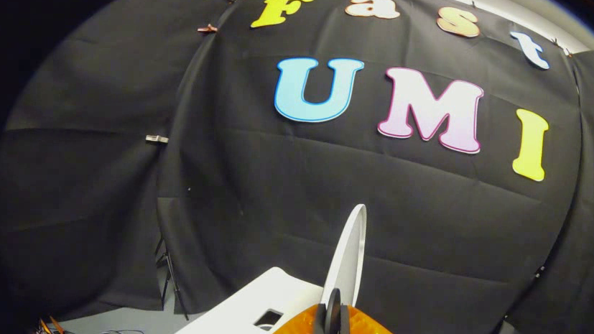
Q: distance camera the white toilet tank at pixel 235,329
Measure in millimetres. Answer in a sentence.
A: From where the picture was taken, the white toilet tank at pixel 235,329 is about 252 millimetres away.
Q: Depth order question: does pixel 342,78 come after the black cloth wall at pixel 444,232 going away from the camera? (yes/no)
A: Yes
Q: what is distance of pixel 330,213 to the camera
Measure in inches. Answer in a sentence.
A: Seen from the camera, pixel 330,213 lies at a depth of 28.8 inches.
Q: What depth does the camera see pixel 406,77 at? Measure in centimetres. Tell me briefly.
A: The depth of pixel 406,77 is 70.6 centimetres.
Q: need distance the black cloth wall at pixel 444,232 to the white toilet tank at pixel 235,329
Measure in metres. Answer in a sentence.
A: The distance separating the black cloth wall at pixel 444,232 and the white toilet tank at pixel 235,329 is roughly 0.659 metres.
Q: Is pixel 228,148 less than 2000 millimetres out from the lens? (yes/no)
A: Yes
